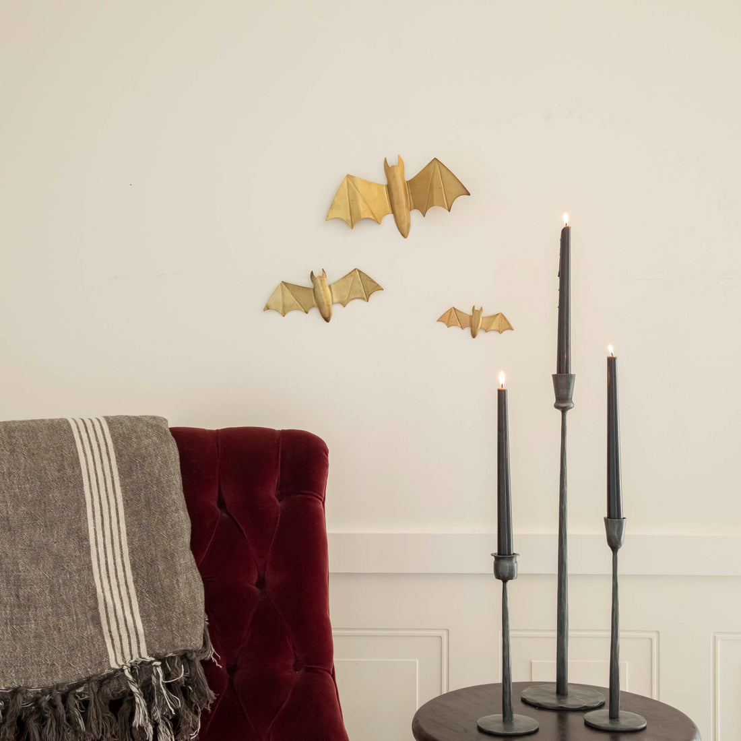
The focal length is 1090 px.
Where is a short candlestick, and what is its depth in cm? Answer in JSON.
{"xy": [615, 711], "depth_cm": 167.2}
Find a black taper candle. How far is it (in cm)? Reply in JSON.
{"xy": [502, 477], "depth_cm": 163.1}
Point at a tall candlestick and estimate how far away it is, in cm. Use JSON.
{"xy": [564, 402], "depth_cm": 175.4}
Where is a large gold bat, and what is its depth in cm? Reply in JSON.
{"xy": [395, 194], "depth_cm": 218.1}
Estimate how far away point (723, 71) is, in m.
2.177
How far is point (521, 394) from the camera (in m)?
2.187
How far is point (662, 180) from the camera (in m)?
2.179
